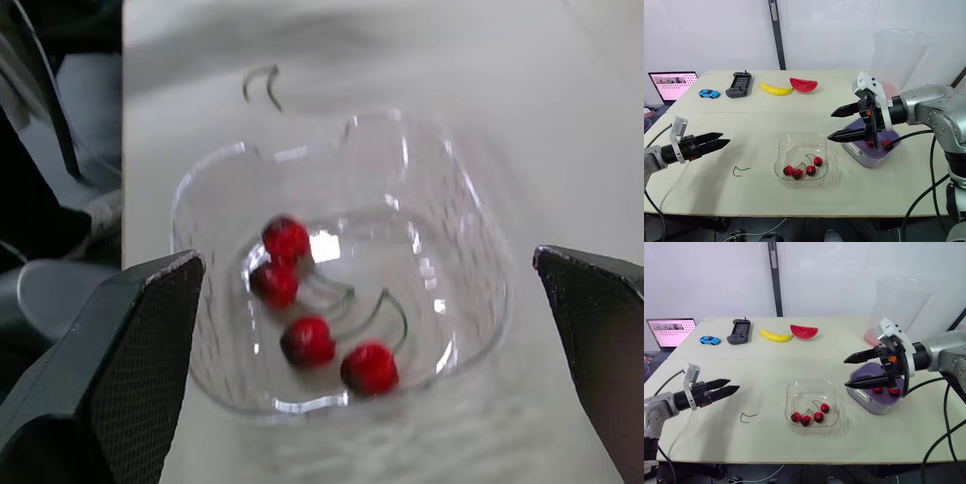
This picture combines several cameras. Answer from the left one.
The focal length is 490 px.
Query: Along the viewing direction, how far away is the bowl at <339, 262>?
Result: About 318 millimetres.
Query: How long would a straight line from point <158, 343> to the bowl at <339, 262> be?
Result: They're about 245 millimetres apart.
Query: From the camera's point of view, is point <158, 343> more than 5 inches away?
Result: No
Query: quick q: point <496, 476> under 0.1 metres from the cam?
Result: No
